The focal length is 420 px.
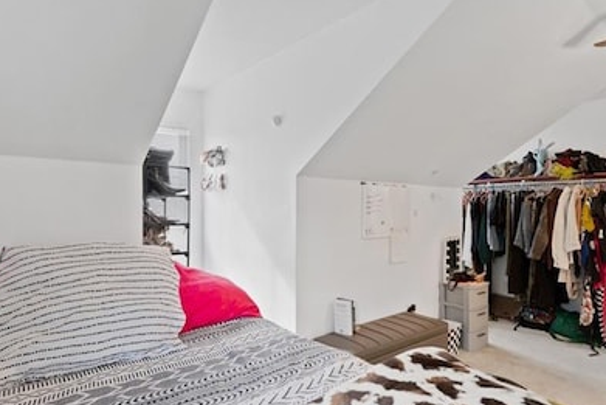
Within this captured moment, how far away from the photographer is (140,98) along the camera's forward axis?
6.94ft

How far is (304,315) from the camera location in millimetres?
2887

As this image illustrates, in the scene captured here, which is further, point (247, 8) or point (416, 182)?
point (416, 182)

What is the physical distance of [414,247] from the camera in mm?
3628

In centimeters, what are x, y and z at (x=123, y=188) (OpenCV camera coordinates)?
(-95, -8, 242)

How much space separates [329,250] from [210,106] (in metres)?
1.79

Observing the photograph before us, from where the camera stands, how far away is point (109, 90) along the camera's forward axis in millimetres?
2025

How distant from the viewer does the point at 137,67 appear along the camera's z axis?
6.42ft

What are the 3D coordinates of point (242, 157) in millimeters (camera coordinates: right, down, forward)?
(-459, -361, 3446)

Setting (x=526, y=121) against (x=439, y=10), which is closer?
(x=439, y=10)

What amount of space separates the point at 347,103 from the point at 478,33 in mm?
838

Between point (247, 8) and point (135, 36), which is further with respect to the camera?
point (247, 8)

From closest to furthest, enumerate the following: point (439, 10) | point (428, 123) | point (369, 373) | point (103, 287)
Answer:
point (369, 373) → point (103, 287) → point (439, 10) → point (428, 123)

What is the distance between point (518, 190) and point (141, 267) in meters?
3.97

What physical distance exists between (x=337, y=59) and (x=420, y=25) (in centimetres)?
62

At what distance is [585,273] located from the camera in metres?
3.54

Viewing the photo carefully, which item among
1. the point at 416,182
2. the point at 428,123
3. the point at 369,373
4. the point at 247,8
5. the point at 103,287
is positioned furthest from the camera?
the point at 416,182

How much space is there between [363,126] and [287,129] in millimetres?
602

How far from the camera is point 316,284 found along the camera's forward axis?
9.70ft

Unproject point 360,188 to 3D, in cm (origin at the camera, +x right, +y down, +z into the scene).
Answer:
(46, -11, 319)

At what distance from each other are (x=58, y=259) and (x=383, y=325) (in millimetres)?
2200

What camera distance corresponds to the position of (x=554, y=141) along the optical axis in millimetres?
4433

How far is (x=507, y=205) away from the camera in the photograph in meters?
4.28
